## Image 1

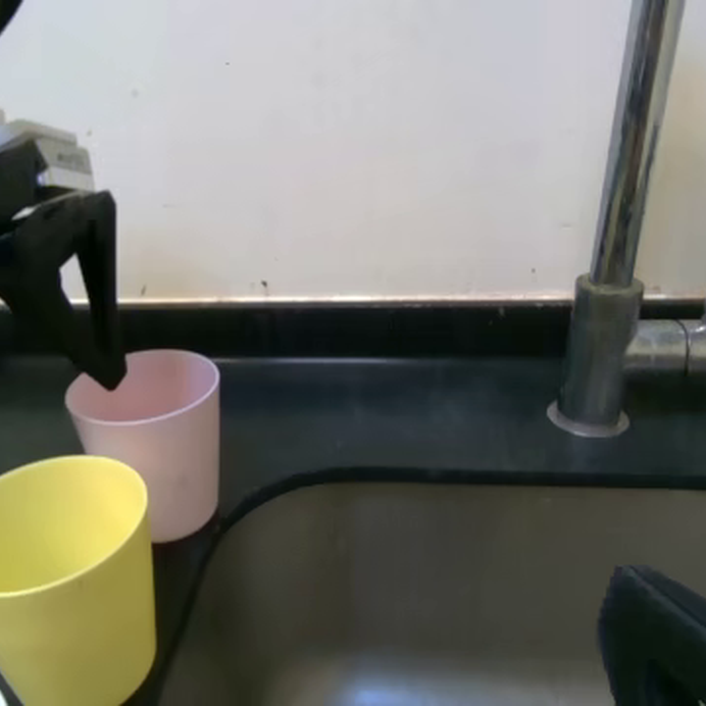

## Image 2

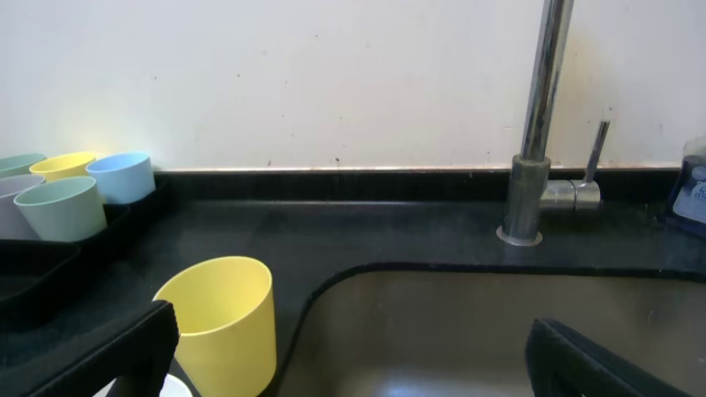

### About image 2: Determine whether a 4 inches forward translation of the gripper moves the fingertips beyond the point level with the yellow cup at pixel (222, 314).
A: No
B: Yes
A

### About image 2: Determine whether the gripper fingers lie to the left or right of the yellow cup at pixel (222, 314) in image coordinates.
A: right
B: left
A

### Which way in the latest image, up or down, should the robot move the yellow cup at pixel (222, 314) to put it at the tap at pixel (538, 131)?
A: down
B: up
B

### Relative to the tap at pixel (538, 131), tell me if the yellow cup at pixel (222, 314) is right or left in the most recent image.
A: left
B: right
A

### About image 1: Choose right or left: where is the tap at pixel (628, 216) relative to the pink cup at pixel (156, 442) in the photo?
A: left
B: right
B

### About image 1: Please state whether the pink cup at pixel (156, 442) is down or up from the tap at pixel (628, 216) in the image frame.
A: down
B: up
A

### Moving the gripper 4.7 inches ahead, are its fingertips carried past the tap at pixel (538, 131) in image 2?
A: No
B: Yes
A

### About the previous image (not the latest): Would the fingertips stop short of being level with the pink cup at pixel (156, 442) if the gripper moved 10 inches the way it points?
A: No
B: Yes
A

